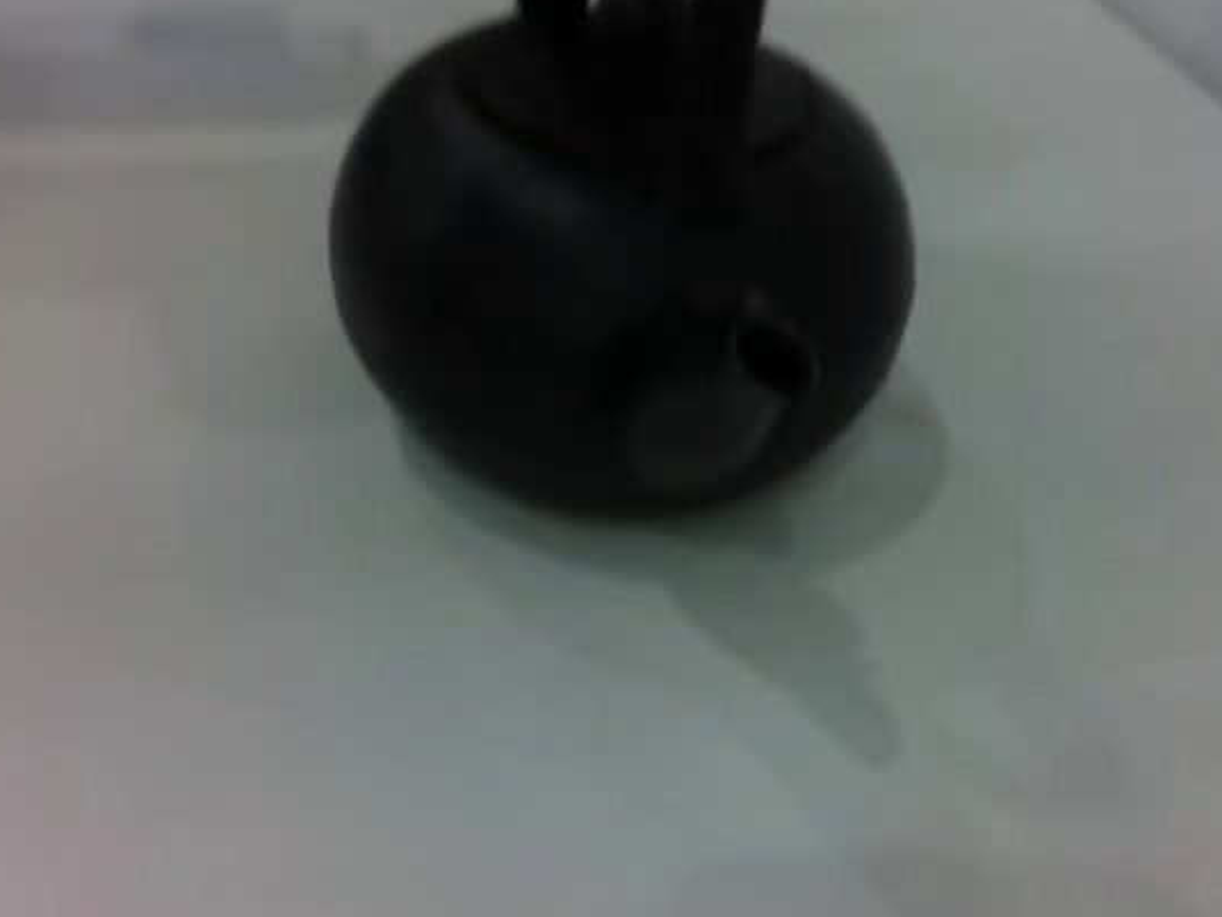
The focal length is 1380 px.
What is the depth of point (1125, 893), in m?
0.258
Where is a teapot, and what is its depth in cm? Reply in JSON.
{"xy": [618, 283], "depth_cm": 25.9}
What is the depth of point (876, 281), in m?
0.291
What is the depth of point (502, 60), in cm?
27.7
